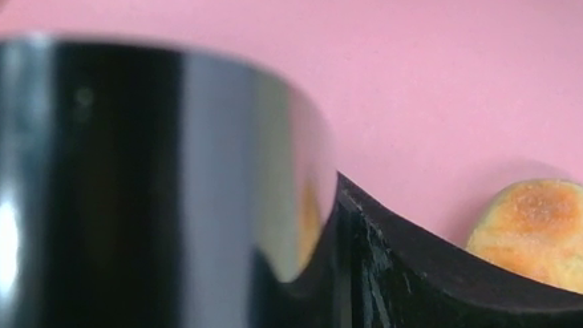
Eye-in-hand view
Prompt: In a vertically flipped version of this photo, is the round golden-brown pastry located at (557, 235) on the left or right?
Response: right

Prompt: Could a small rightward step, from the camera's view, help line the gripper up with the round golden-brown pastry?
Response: yes

